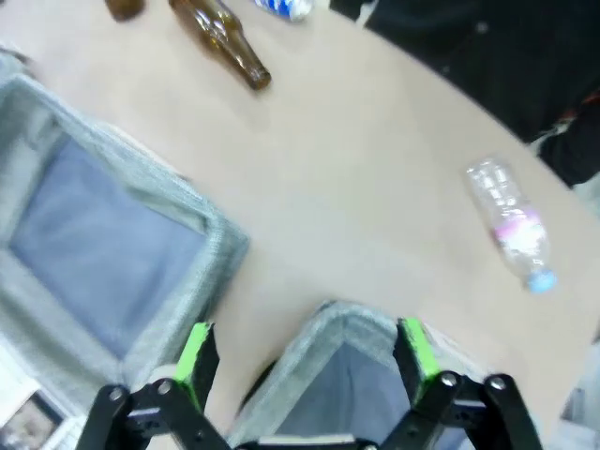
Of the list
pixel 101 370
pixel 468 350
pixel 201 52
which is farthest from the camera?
pixel 201 52

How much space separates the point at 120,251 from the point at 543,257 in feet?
1.539

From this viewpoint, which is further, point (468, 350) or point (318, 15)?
point (318, 15)

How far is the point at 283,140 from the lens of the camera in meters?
0.357

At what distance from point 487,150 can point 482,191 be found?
0.068 metres

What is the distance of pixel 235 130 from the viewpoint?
35.5cm

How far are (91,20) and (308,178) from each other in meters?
0.426

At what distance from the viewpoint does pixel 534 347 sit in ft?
1.106

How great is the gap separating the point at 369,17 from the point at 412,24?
2.50 inches

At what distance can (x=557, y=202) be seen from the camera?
14.71 inches

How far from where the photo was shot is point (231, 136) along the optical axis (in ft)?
1.160

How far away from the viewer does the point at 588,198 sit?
0.388 meters

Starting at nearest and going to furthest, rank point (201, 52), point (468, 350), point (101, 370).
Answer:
1. point (101, 370)
2. point (468, 350)
3. point (201, 52)

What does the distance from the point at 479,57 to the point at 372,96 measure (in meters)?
0.154

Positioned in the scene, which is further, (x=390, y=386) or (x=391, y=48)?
(x=391, y=48)

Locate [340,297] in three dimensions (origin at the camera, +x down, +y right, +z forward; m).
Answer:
(0.066, 0.042, 0.334)

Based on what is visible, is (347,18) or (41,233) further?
(347,18)

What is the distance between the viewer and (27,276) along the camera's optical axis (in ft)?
0.981

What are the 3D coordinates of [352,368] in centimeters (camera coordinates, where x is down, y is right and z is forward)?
(13.7, 5.4, 31.6)

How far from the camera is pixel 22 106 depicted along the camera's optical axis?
24.9 centimetres

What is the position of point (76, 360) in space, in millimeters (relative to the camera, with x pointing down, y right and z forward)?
(132, -231, 277)

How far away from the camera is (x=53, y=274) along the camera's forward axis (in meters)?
0.306

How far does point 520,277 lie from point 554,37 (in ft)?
0.958
